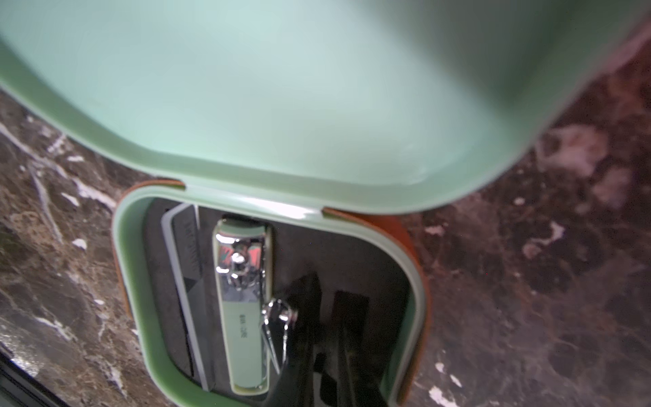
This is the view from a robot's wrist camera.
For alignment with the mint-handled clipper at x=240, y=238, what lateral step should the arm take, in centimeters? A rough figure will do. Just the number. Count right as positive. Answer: -3
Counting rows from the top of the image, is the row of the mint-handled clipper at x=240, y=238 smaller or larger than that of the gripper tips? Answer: smaller
